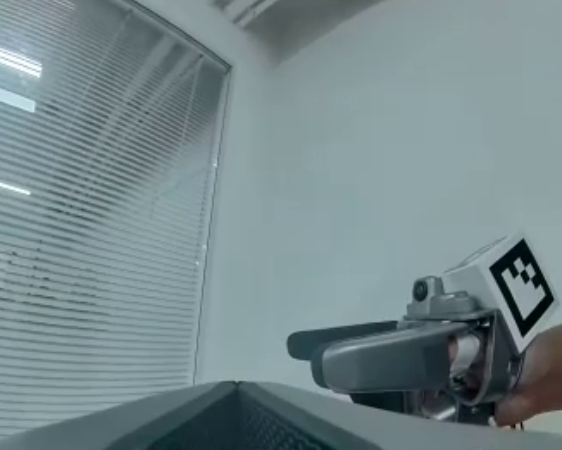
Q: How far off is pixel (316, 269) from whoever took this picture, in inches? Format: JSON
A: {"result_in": 33.4}
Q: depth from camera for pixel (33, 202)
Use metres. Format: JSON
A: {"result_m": 0.514}
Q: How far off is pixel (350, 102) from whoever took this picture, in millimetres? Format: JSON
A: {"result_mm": 1050}
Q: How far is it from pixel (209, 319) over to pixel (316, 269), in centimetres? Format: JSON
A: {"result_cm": 40.8}
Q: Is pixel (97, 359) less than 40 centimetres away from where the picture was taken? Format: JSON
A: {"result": false}
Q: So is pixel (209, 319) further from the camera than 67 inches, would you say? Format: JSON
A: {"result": false}
